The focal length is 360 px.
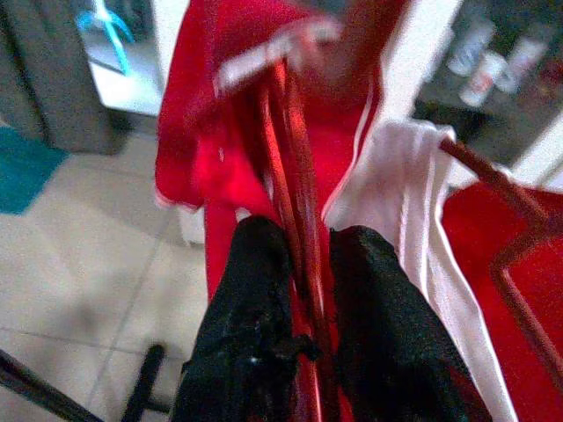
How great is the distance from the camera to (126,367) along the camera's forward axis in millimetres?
807

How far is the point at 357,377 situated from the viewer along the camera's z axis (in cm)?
6.4

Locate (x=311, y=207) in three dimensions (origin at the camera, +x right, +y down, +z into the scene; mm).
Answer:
(7, 0, 86)

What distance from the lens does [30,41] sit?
85.5cm

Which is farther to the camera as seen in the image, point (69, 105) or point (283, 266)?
point (69, 105)

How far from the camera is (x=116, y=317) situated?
0.869 meters

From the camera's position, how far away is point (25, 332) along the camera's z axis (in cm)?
82.2

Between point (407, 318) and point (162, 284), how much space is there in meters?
0.955

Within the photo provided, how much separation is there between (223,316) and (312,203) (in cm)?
3.5

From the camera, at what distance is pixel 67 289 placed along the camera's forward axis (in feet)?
2.925

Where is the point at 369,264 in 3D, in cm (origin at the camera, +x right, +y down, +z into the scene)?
(1.8, 1.2, 7.3)

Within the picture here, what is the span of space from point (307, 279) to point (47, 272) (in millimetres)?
1034

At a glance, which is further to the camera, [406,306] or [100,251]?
[100,251]

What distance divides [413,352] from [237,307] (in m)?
0.031

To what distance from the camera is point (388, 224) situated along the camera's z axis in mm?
217

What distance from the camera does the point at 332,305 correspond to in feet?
0.263

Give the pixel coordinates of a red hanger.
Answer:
[286, 132]

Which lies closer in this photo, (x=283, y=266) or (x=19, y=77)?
(x=283, y=266)
